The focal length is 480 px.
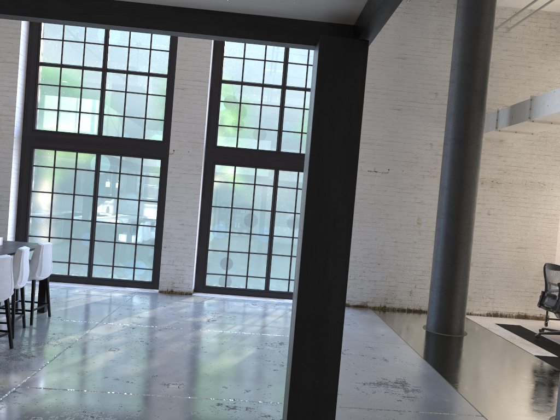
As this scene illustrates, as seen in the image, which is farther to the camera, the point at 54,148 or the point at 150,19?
the point at 54,148

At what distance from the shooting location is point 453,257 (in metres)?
6.75

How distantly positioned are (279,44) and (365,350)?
15.4ft

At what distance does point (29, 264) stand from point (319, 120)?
5109 mm

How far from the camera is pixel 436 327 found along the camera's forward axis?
6.86 meters

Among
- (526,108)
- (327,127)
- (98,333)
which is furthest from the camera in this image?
(526,108)

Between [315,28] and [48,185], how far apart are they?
25.0ft

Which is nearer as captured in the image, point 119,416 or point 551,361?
point 119,416

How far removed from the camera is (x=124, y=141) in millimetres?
8116

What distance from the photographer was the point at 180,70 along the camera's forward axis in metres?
7.86

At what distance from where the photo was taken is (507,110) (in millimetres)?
6987

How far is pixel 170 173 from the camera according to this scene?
7.92 metres

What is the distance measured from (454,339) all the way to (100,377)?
4.55 m

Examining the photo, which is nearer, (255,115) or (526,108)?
(526,108)

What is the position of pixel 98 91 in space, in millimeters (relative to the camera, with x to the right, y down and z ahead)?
(-3039, -2110, 8128)

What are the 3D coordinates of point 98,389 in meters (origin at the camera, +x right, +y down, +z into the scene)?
(-1.49, 1.41, 3.99)

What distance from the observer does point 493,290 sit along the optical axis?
8253mm

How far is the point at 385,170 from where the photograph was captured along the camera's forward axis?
318 inches

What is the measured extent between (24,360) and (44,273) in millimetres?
1477

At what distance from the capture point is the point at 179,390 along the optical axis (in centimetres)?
410

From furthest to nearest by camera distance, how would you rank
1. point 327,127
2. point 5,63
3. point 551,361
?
point 5,63 > point 551,361 > point 327,127

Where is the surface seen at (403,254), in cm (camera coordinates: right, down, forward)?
(207, 62, 816)

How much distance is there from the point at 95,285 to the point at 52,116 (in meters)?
2.93
